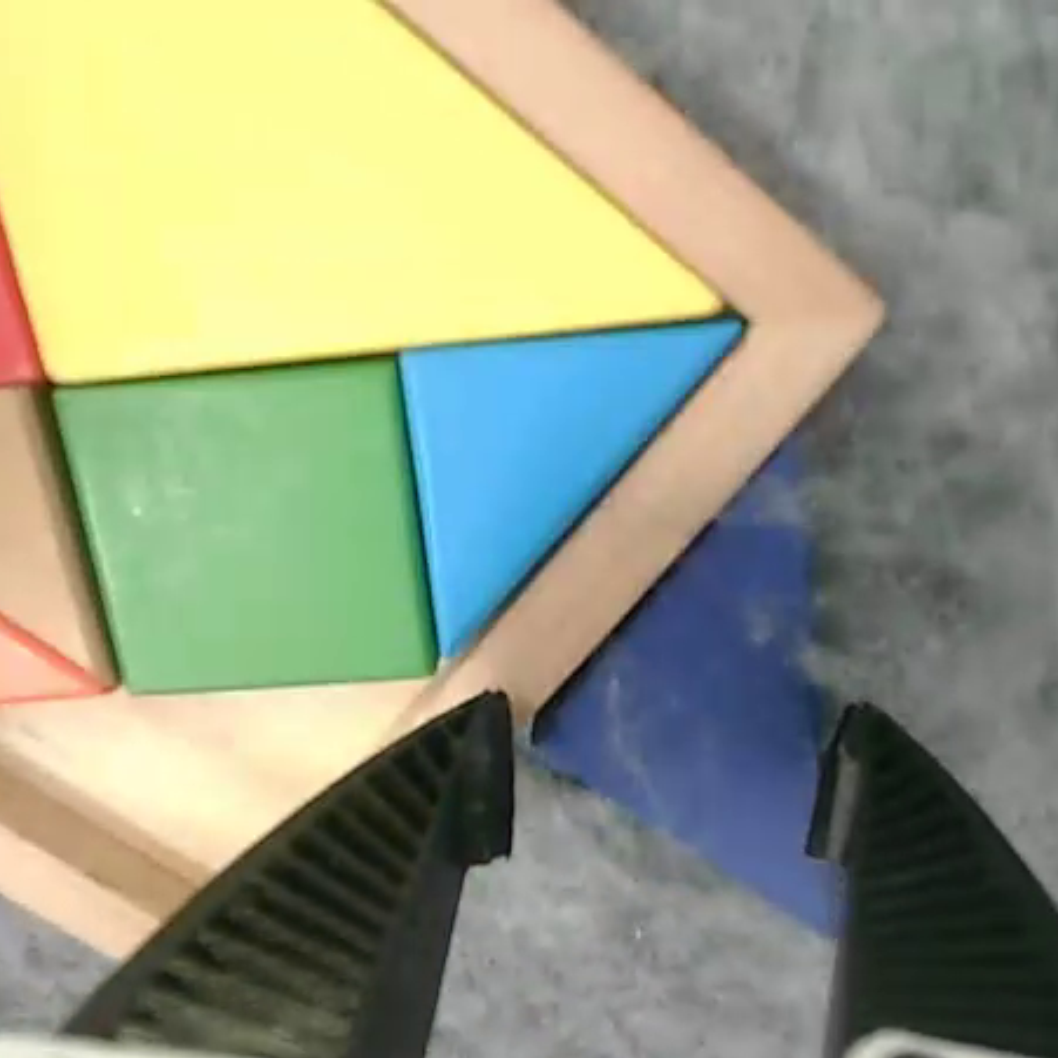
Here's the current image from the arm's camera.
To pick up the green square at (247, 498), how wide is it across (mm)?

Probably around 37 millimeters.

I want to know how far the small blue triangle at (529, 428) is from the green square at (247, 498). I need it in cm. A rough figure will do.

About 3 centimeters apart.

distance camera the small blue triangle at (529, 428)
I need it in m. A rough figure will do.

The camera is 0.11 meters from the small blue triangle at (529, 428).

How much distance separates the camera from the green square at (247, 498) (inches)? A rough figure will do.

Approximately 5 inches.

